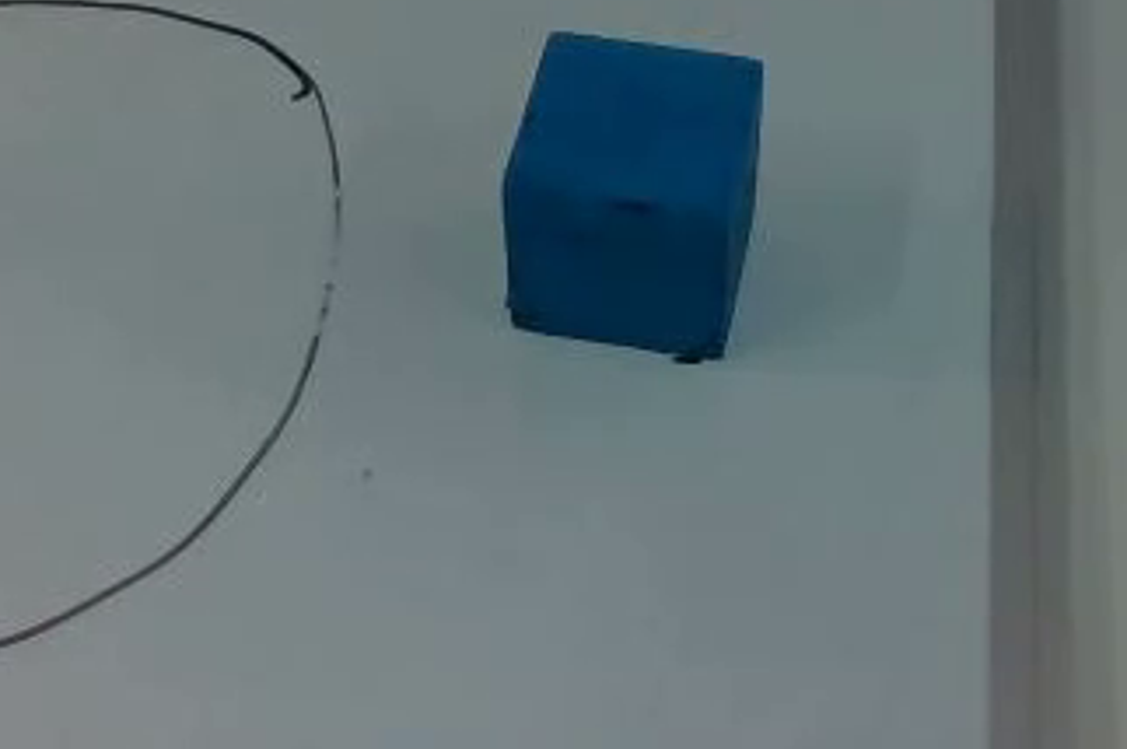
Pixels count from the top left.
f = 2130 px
Camera distance of the blue cube? A rough figure will do. Answer in a sentence. Answer: I'd say 446 mm.
Ignore everything else; how wide is the blue cube? A rough figure will do. Tell me briefly. Answer: Somewhere near 54 mm.
